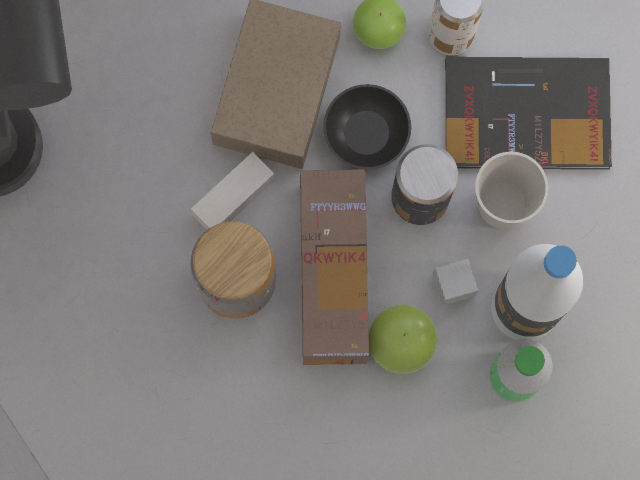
Question: What's the depth to the bottle at x=537, y=291, in feet?
Answer: The depth is 6.4 ft.

Question: need distance the bottle at x=537, y=291 to pixel x=235, y=60
(Unit: feet)
Answer: It comes to 1.5 ft.

Question: Has the jar at x=234, y=269 got more than 10 ft of space between it and the camera?
Answer: no

Question: From the viewpoint of this shot, is the can at x=454, y=25 under 15 ft away?
Answer: yes

Question: Give me the depth of pixel x=242, y=361. (Unit: feet)
Answer: It's roughly 7.0 ft from the lens.

Question: Q: distance between the can at x=454, y=25 and the bowl at x=367, y=126, in feet?
Answer: About 0.6 ft, straight-line.

Question: does the bowl at x=367, y=126 sit further than 16 ft away from the lens
Answer: no

Question: Find the depth of pixel x=508, y=309. (Unit: feet)
Answer: I'd say 6.7 ft.

